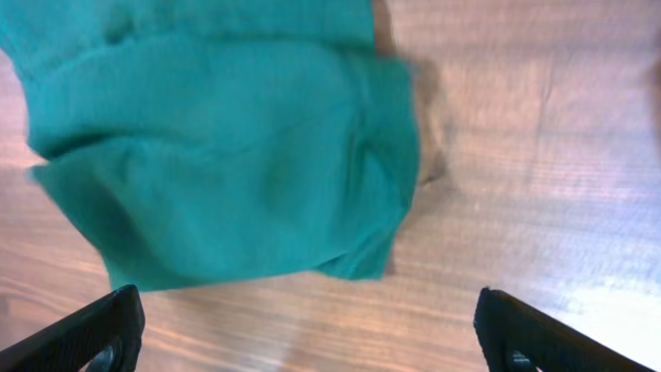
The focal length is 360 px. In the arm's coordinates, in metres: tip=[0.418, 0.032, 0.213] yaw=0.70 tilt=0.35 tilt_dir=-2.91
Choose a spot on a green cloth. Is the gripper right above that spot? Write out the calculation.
Green cloth: at (224, 135)
Spot straight below the gripper: (400, 148)
Offset right in the image ≈ -0.166 m
Offset up in the image ≈ 0.003 m
Image right, in the arm's axes = (cos(yaw), sin(yaw)) = (cos(0.70), sin(0.70)) = (0.765, 0.644)
Image up, in the arm's axes = (-sin(yaw), cos(yaw)) = (-0.644, 0.765)
Move = offset right × image right + offset up × image up = -0.166 × (0.765, 0.644) + 0.003 × (-0.644, 0.765) = (-0.129, -0.105) m
Goal = tip + move = (0.418, 0.032) + (-0.129, -0.105) = (0.289, -0.073) m
Distance to move = √((-0.129)² + (-0.105)²) = 0.166 m
Lined up (within 0.02 m)? 0.166 ≥ 0.02, so no
